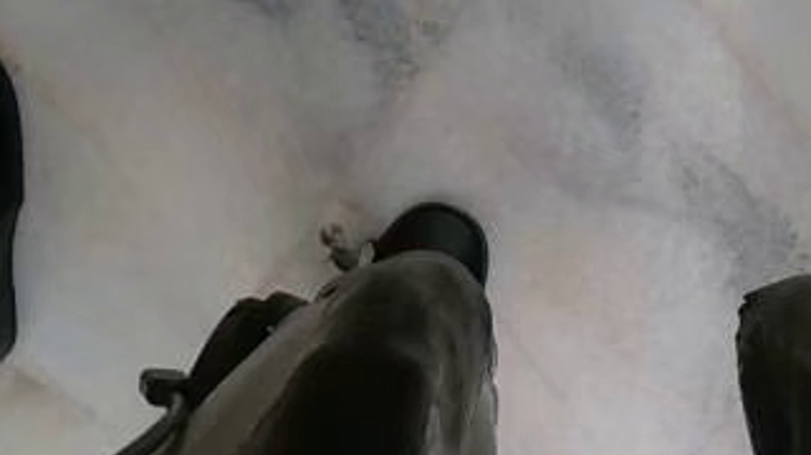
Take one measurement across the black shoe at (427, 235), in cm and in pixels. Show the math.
Actual size ≈ 6.1 cm
Edge pixels: (389, 226), (485, 249)
Apparent size = √((485 − 389)² + (249 − 226)²) = 99 px
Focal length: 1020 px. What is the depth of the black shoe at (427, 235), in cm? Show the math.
Distance = focal length × actual size / apparent size = 1020 × 6.1 / 99 = 62.8 cm
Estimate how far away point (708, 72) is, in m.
0.64
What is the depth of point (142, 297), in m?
0.64
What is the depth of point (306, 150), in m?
0.64
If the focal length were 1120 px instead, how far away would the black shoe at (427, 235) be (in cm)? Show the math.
Distance = focal length × actual size / apparent size = 1120 × 6.1 / 99 = 69.0 cm
